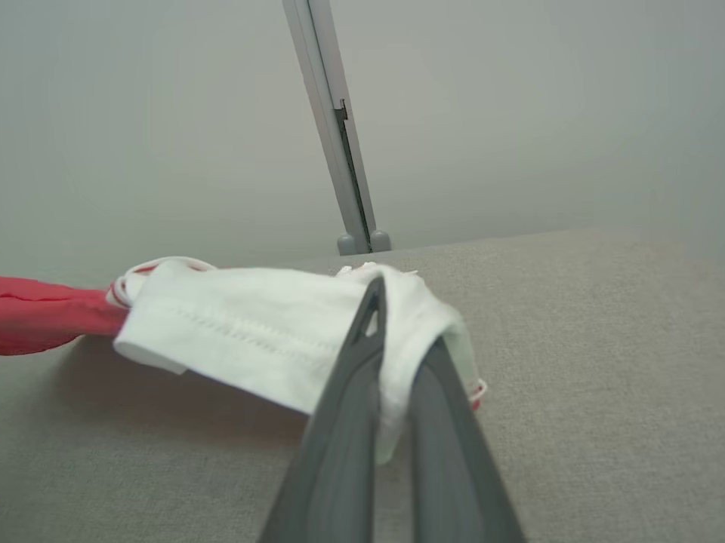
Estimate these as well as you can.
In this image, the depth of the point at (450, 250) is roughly 440 mm.
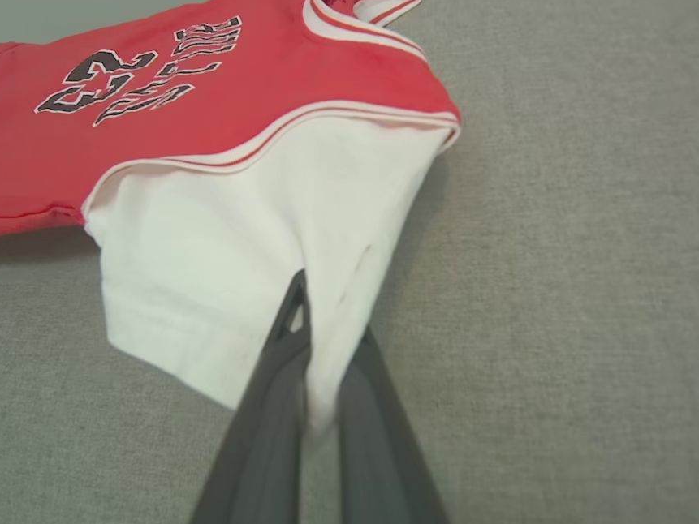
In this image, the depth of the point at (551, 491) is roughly 134 mm.
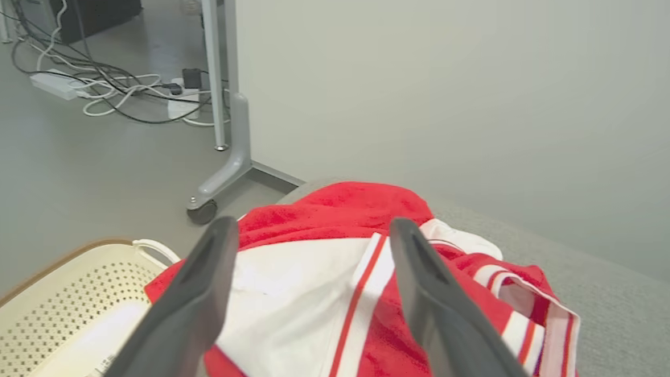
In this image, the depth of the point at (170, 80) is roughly 1474 mm.
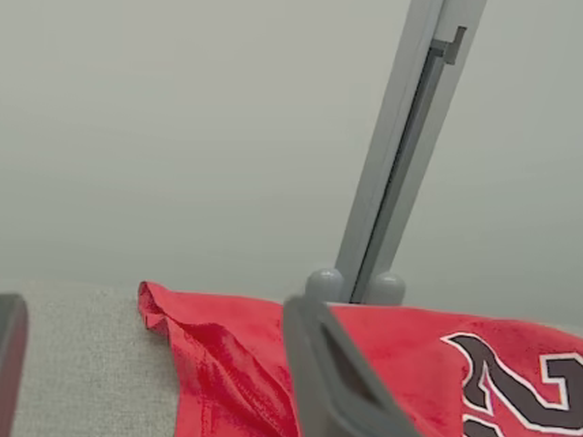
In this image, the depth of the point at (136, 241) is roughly 692 mm.
